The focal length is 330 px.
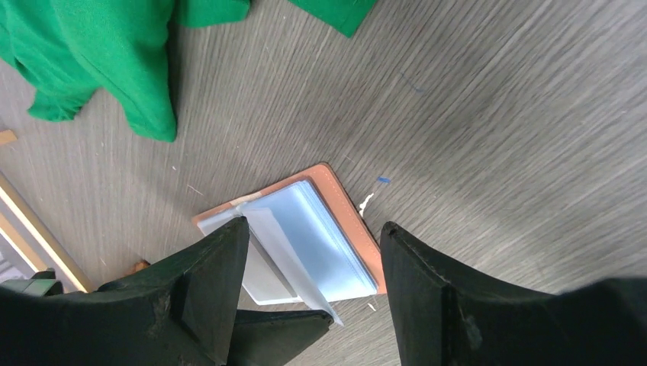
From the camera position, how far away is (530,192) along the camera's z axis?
0.15 meters

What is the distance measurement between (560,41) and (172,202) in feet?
0.97

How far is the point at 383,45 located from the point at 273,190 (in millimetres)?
118

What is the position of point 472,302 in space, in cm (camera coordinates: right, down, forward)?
(2.9, 2.2, 6.2)

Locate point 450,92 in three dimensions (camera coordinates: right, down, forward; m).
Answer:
(0.058, -0.042, 0.146)

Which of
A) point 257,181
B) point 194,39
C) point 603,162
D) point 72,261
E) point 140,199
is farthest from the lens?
point 72,261

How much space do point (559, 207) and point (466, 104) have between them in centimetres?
6.5

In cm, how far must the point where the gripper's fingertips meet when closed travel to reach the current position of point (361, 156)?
5.7

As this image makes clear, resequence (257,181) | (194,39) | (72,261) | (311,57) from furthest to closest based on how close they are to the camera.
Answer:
1. (72,261)
2. (257,181)
3. (194,39)
4. (311,57)

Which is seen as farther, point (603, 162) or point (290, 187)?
point (290, 187)

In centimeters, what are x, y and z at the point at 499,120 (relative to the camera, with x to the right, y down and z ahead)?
(7.9, -2.9, 14.3)

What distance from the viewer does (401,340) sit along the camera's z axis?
11.1 cm

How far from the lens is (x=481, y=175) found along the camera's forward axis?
0.16m

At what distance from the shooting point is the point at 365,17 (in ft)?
0.48

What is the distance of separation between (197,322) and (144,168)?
0.24 meters

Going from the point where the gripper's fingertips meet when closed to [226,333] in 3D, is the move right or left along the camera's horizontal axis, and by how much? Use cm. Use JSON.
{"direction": "left", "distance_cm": 3.0}

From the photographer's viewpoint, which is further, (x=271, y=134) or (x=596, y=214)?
(x=271, y=134)

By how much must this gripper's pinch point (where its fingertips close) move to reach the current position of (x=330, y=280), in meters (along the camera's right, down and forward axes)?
(0.011, 0.049, 0.087)

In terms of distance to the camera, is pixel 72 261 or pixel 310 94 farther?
pixel 72 261

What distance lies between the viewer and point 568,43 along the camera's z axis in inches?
4.69

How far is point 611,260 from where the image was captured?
15.2 centimetres

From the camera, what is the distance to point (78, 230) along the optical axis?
1.487ft

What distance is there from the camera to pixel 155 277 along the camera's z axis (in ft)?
0.27

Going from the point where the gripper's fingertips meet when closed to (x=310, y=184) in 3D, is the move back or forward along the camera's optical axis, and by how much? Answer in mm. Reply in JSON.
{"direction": "forward", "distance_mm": 55}

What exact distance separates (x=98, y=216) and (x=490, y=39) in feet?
1.43

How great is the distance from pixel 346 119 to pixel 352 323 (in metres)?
0.18

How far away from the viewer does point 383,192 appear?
0.19 m
